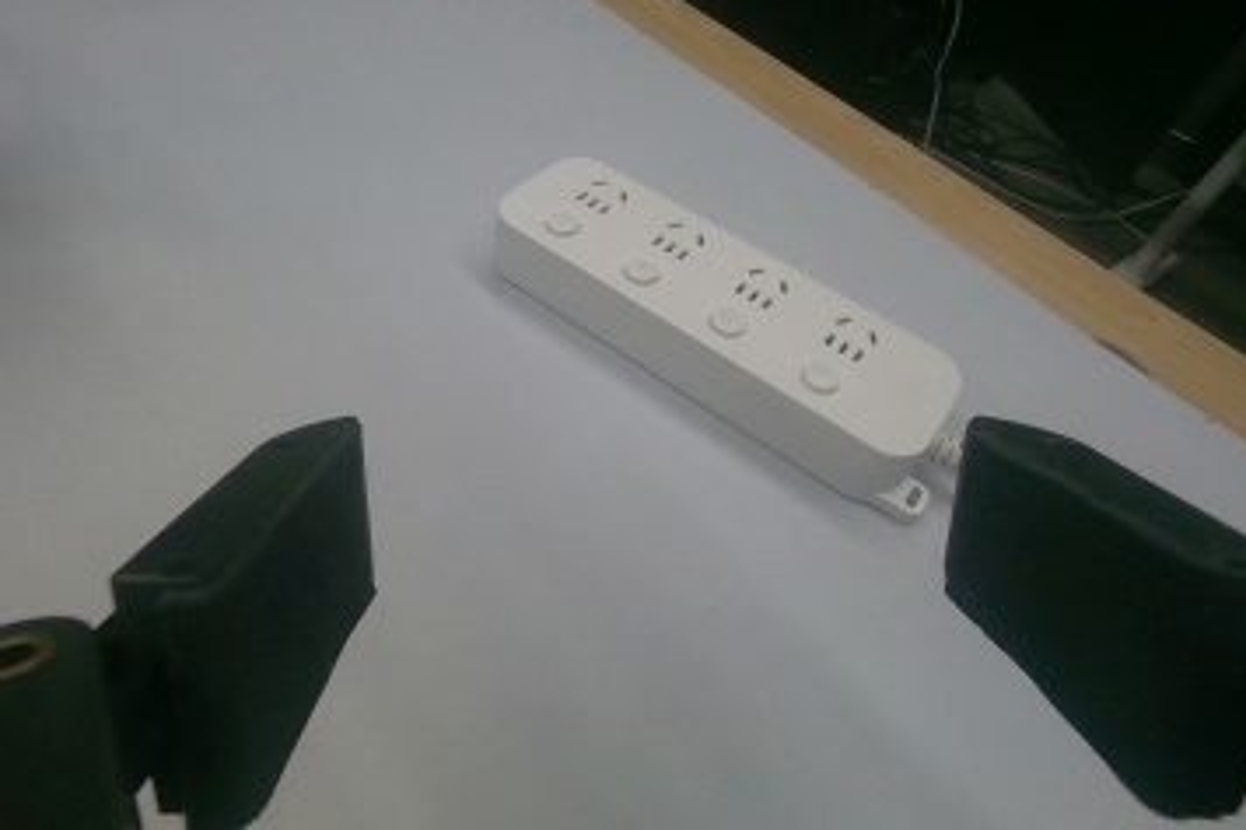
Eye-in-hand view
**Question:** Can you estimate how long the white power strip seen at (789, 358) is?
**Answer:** Looks like 0.198 m.

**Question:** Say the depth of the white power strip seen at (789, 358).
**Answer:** The camera is 0.288 m from the white power strip seen at (789, 358).

